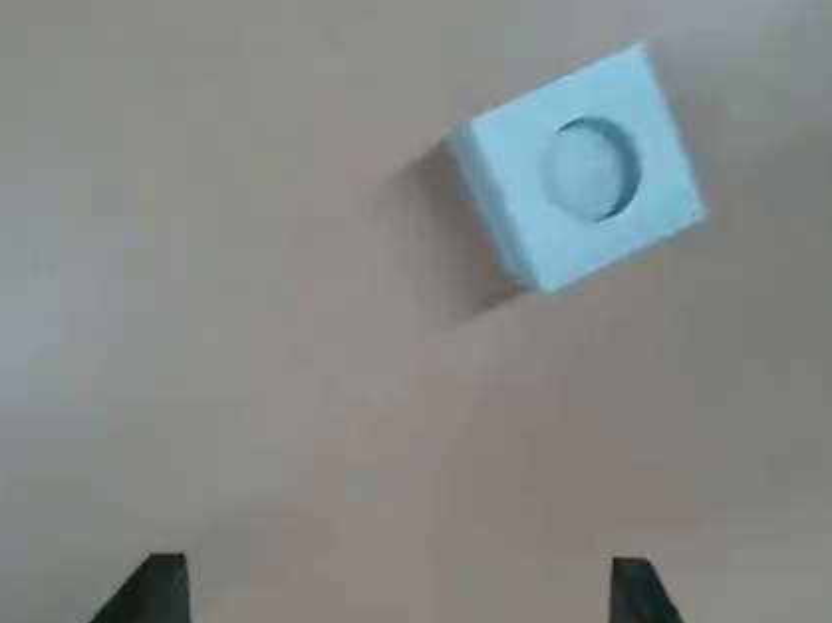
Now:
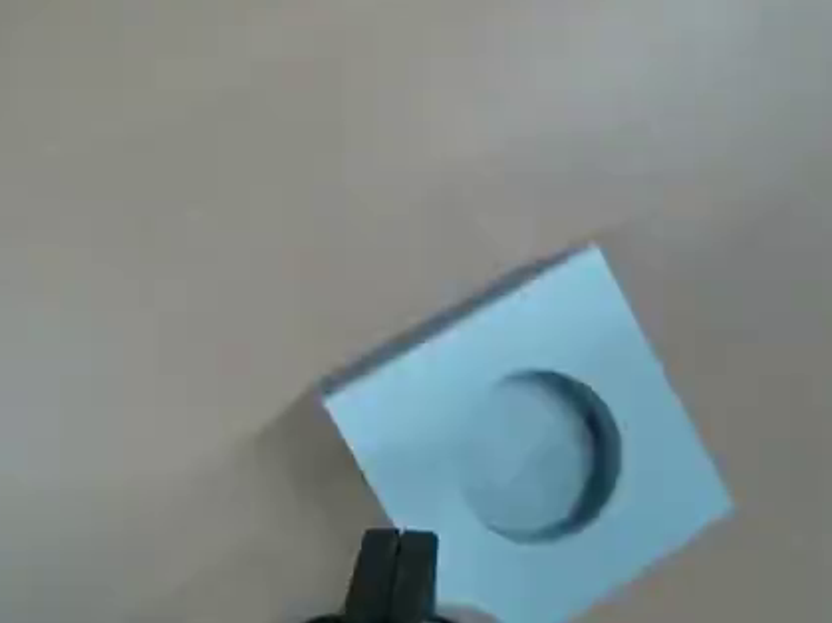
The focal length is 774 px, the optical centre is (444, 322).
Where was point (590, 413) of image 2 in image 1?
[625, 148]
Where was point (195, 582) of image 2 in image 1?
[364, 261]
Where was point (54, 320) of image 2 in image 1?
[284, 82]
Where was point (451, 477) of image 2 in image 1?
[541, 174]
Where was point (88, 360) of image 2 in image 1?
[304, 110]
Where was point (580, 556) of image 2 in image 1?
[614, 230]
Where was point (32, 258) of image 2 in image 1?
[272, 39]
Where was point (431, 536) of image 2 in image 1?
on the gripper
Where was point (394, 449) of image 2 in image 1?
[508, 154]
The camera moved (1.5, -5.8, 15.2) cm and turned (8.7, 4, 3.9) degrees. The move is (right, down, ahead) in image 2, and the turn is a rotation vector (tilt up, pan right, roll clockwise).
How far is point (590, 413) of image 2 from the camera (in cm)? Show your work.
Match in image 1: (625, 148)
Lens distortion: small
Corrected for the turn = (625, 148) rotated by (-8.7, -4, -3.9) degrees = (557, 260)
Shift in y = 260 - 413 = -153 px
Pixels from centre = 260 - 322 = -62 px
Depth = (focal length * move down - pixels from centre * move ahead) / shift = (774 * (-5.8) - (-62) * 15.2) / (-153) = (-4489.2 - (-942.4)) / (-153) = -3546.8 / (-153) = 23.2 cm
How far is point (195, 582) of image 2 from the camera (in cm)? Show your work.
Match in image 1: (364, 261)
Lens distortion: small
Corrected for the turn = (364, 261) rotated by (-8.7, -4, -3.9) degrees = (309, 386)
Shift in y = 386 - 582 = -196 px
Pixels from centre = 386 - 322 = 64 px
Depth = (focal length * move down - pixels from centre * move ahead) / shift = (774 * (-5.8) - 64 * 15.2) / (-196) = (-4489.2 - 972.8) / (-196) = -5462 / (-196) = 27.9 cm
